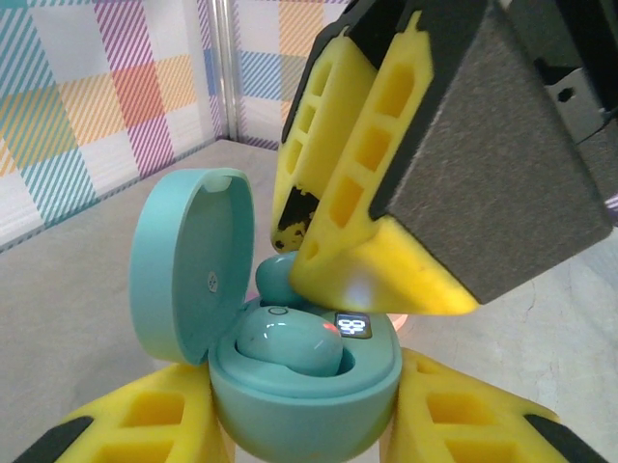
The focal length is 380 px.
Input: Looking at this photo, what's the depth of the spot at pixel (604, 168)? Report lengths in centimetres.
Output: Depth: 7.4 centimetres.
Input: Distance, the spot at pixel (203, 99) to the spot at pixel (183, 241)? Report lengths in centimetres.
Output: Close to 76.1 centimetres.
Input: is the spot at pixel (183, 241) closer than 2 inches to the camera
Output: No
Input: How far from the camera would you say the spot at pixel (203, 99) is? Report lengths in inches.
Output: Depth: 30.1 inches.
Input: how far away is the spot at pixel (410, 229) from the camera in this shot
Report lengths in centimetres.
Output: Its depth is about 6.3 centimetres.
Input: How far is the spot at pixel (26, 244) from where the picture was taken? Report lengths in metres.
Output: Somewhere near 0.483 metres.
